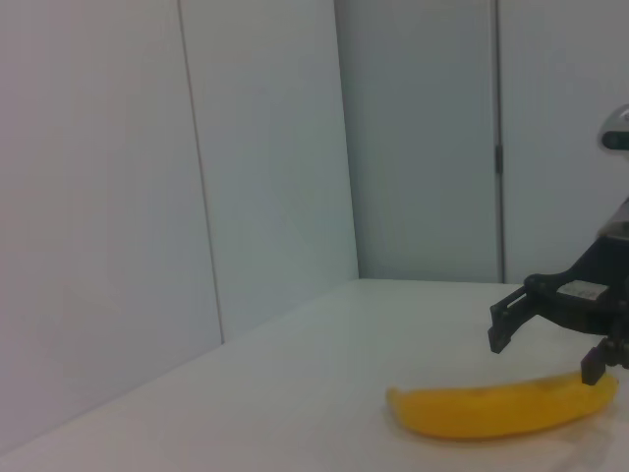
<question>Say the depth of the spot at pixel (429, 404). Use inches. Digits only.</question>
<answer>19.2</answer>
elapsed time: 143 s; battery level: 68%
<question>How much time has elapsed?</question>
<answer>143 s</answer>
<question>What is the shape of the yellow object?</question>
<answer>It is long and slightly curved, with a narrower end on the left.</answer>
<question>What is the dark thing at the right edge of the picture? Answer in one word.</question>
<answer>Gripper</answer>
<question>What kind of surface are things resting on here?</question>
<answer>A plain white surface</answer>
